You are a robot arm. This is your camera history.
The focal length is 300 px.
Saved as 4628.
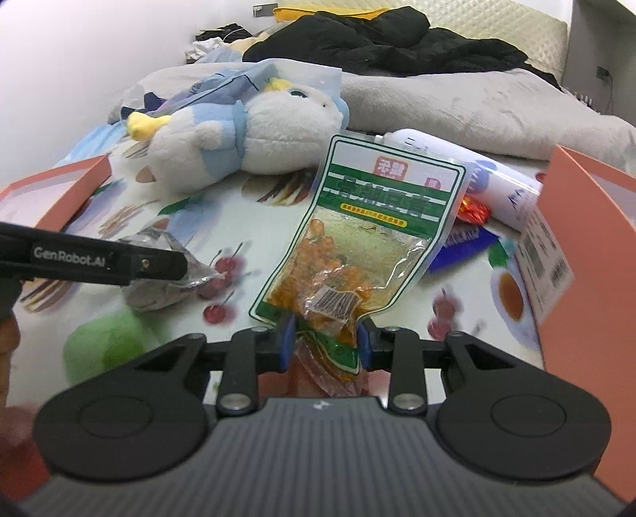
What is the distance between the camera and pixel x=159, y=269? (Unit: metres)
0.15

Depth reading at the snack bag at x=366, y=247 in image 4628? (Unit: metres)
0.16

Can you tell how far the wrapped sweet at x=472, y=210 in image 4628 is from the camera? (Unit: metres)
0.26

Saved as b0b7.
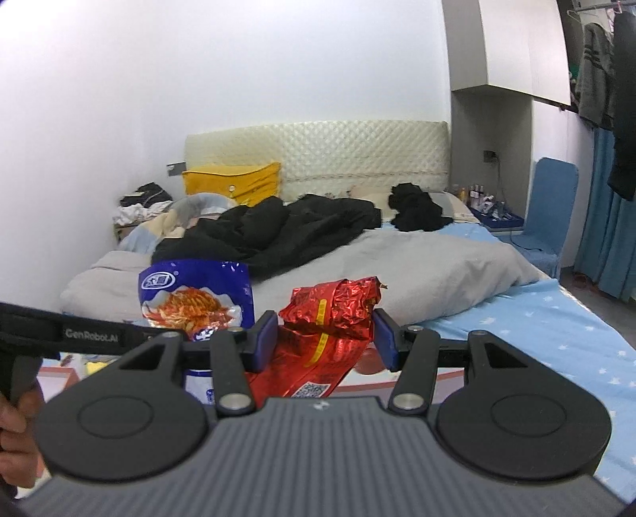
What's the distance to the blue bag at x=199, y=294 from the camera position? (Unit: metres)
0.22

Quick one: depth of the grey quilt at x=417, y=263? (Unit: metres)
0.77

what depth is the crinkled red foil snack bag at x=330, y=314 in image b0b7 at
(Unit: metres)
0.13

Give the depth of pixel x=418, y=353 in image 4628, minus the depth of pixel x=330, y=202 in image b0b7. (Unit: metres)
-1.03

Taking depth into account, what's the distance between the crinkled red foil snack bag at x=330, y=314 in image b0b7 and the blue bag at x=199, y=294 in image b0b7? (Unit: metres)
0.14

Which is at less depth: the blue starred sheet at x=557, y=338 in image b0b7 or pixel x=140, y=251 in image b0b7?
blue starred sheet at x=557, y=338 in image b0b7

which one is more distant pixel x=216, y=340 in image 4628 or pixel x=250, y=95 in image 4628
pixel x=250, y=95 in image 4628

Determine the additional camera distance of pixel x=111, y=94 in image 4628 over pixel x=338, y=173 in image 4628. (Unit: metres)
0.77

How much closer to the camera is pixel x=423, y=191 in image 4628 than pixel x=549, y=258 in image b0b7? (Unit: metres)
1.13

